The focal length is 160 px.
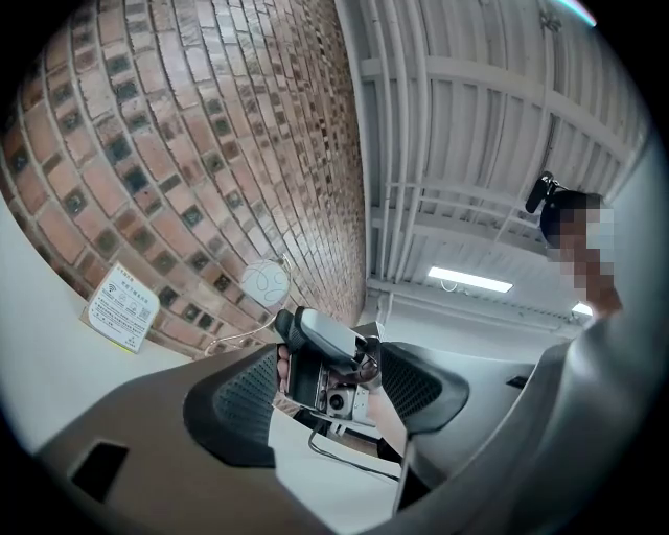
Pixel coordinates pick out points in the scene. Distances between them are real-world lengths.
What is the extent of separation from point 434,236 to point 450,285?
1348 millimetres

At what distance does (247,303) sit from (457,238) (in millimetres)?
2310

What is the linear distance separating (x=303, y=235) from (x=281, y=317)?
24.86 inches

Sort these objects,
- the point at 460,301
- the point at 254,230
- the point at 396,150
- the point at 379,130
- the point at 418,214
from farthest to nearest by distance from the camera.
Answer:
the point at 460,301, the point at 418,214, the point at 379,130, the point at 396,150, the point at 254,230

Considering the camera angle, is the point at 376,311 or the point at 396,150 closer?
the point at 396,150

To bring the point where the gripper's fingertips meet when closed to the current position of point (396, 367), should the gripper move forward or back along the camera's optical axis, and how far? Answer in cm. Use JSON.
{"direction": "back", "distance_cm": 3.9}

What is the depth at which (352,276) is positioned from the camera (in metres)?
1.780

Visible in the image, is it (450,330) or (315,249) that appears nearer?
(315,249)

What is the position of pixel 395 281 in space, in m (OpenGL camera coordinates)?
(1.118, -0.292, -2.572)

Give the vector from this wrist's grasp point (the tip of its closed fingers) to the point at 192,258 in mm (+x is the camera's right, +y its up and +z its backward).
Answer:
(-347, 68, -209)

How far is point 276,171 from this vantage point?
491 mm

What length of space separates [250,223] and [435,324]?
132.90 inches

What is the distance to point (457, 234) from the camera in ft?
5.442

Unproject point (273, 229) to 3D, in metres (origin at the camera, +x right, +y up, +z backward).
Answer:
(-0.207, 0.129, -0.552)

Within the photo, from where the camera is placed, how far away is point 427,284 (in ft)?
9.373

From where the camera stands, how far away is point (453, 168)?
1.319 metres

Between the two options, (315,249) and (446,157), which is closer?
(315,249)

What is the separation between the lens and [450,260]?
7.302ft

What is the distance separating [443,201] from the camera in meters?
1.457

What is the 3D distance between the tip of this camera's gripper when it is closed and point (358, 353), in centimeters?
9.5

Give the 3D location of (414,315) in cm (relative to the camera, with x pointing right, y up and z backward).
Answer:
(165.3, -99.3, -280.7)

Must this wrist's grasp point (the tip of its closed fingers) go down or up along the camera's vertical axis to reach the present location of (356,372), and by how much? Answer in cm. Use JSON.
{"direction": "down", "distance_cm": 7.8}

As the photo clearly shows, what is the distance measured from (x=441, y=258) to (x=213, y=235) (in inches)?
112.99

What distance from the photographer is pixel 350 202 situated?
120.1 cm

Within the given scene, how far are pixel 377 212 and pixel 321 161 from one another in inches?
60.85

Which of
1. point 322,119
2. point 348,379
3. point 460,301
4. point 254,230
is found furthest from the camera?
point 460,301

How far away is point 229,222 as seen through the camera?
1.285 feet
